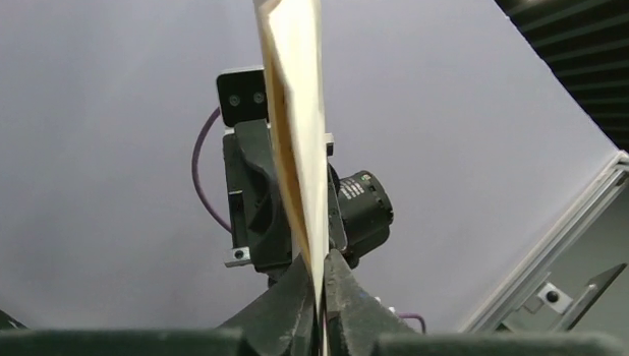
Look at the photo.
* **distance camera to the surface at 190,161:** 78.6 cm
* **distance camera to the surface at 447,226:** 83.7 cm
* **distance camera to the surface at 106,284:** 80.4 cm
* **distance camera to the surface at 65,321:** 80.6 cm
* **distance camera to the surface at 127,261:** 80.3 cm
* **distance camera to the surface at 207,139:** 78.8 cm
